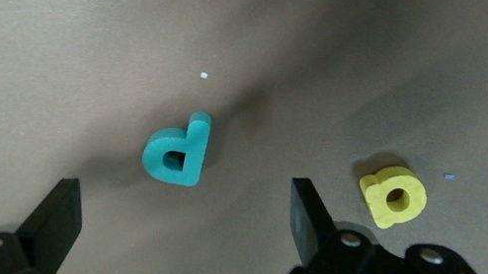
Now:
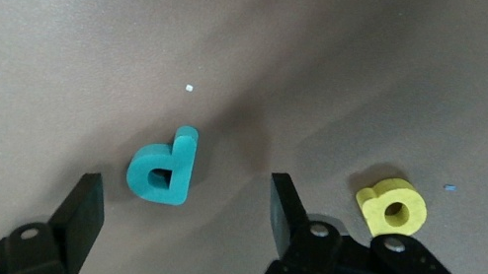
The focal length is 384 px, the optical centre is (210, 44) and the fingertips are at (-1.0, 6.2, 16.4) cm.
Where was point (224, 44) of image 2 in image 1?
[238, 34]
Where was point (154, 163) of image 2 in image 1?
[169, 146]
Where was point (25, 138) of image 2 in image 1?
[46, 119]
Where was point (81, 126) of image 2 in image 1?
[100, 109]
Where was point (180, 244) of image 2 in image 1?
[190, 224]
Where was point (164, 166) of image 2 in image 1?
[178, 148]
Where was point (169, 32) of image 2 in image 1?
[186, 21]
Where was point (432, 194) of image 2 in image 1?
[432, 182]
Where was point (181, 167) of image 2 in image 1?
[194, 150]
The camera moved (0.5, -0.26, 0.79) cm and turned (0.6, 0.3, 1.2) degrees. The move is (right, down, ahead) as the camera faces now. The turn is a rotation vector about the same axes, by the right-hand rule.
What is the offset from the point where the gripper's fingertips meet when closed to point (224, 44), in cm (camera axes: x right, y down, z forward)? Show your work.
In image 1: (238, 34)
Lens distortion: small
Corrected for the turn = (238, 34) rotated by (-0.6, -0.3, -1.2) degrees = (236, 37)
Disparity in x = 236 − 224 = 12 px
Pixels from centre = 236 − 210 = 26 px
Depth = (focal length × move right − pixels from centre × move ahead) / disparity = (384 × 0.5 − 26 × 0.79) / 12 = (192 − 20.54) / 12 = 171.46 / 12 = 14.3 cm
Right of the camera = (x − centre x) × depth / focal length = (224 − 210) × 14.3 / 384 = 0.5 cm
Down from the camera = (y − centre y) × depth / focal length = (44 − 44) × 14.3 / 384 = 0.0 cm
Offset = (right, down, depth) − fingertips = (0.5, 0.0, 14.3) − (-1.0, 6.2, 16.4) = (1.5, -6.2, -2.1) cm
Between the fingers? no
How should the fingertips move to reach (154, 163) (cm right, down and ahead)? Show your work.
In image 1: (169, 146)
Lens distortion: small
Corrected for the turn = (169, 146) rotated by (-0.6, -0.3, -1.2) degrees = (169, 151)
Disparity in x = 169 − 154 = 15 px
Pixels from centre = 169 − 210 = -41 px
Depth = (focal length × move right − pixels from centre × move ahead) / disparity = (384 × 0.5 − (-41) × 0.79) / 15 = (192 − (-32.39)) / 15 = 224.39 / 15 = 15.0 cm
Right of the camera = (x − centre x) × depth / focal length = (154 − 210) × 15.0 / 384 = -2.2 cm
Down from the camera = (y − centre y) × depth / focal length = (163 − 44) × 15.0 / 384 = 4.6 cm
Offset = (right, down, depth) − fingertips = (-2.2, 4.6, 15.0) − (-1.0, 6.2, 16.4) = (-1.2, -1.6, -1.4) cm
Between the fingers? maybe
